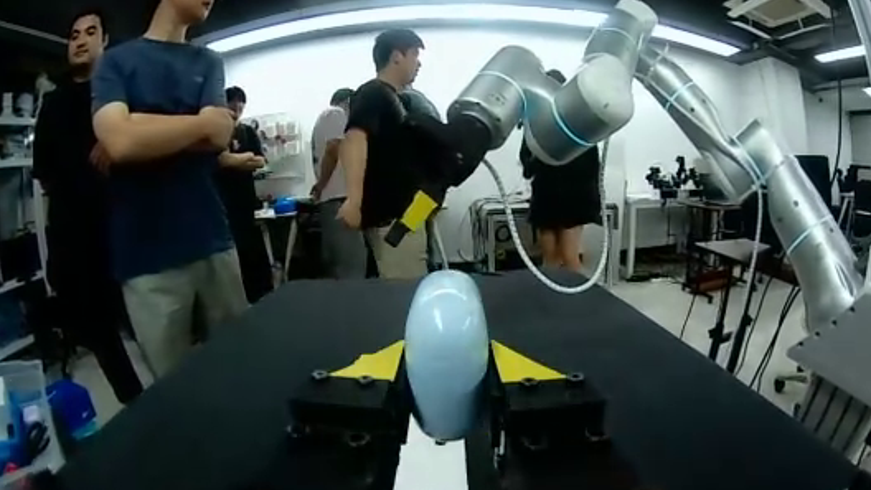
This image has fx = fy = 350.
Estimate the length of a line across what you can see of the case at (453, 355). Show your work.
Real size ≈ 2.5 cm
Opposite edges: (404, 355), (489, 355)
Apparent size = 489 - 404 = 85 px
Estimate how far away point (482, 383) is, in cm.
9.5
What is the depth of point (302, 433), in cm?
6.6
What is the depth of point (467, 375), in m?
0.09
